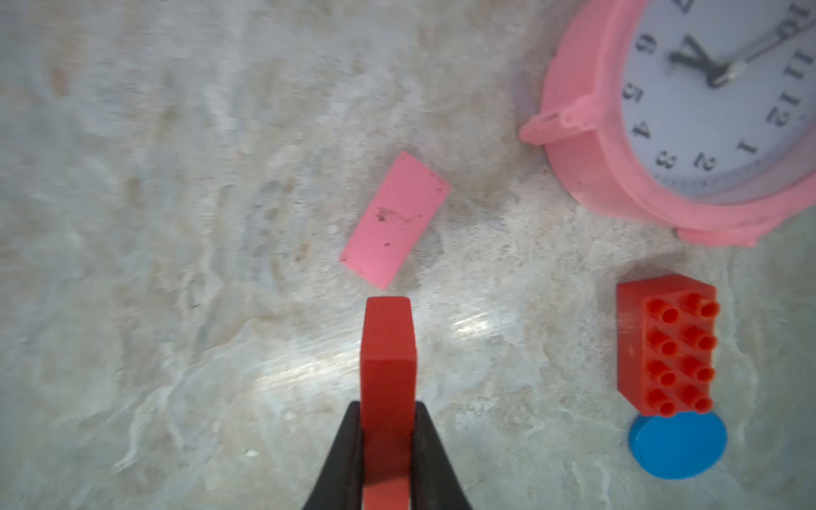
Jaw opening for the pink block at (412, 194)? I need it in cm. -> 2.9 centimetres
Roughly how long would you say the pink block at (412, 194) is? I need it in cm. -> 6.0 centimetres
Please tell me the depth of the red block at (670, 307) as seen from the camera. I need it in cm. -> 13.6 centimetres
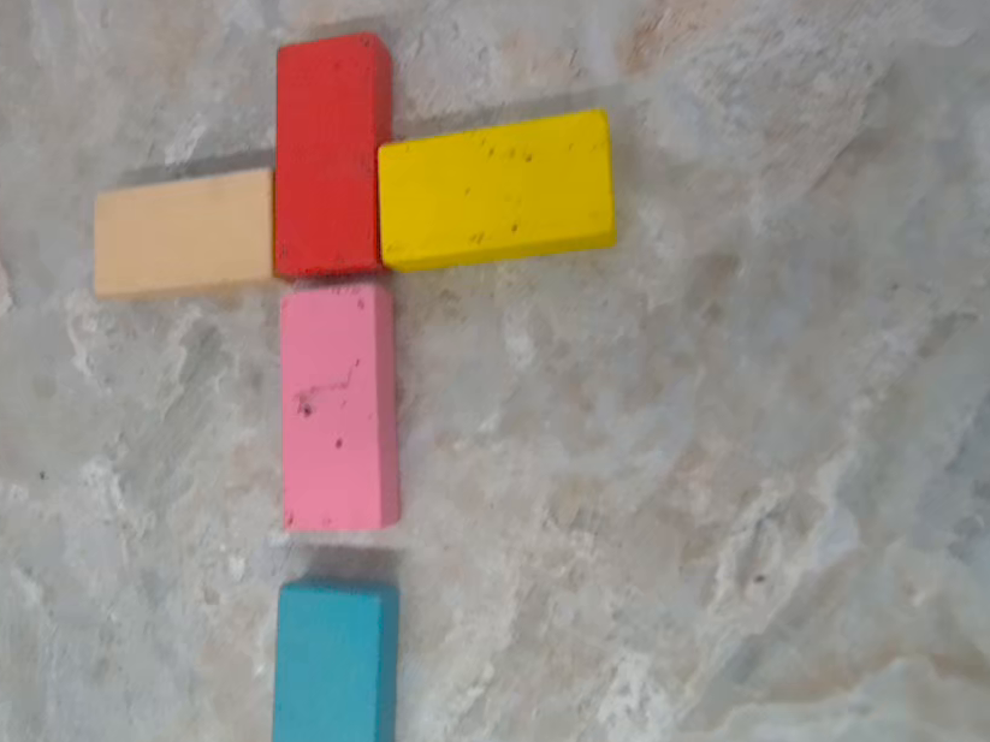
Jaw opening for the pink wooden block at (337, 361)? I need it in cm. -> 3.1 centimetres
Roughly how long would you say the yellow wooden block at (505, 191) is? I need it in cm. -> 6.1 centimetres
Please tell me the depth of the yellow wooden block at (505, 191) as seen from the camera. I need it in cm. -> 20.8 centimetres
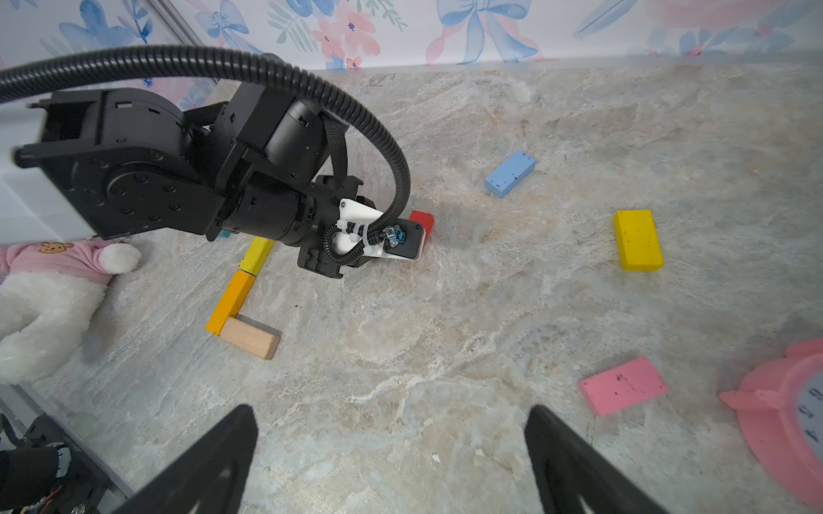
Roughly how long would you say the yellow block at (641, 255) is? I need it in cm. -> 6.4 centimetres
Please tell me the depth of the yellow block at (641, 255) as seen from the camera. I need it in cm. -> 29.7 centimetres
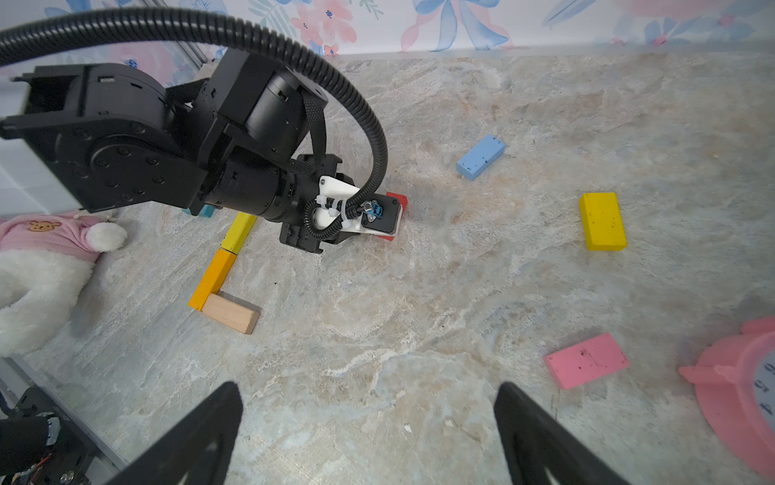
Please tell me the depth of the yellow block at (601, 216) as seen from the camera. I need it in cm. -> 30.0 centimetres
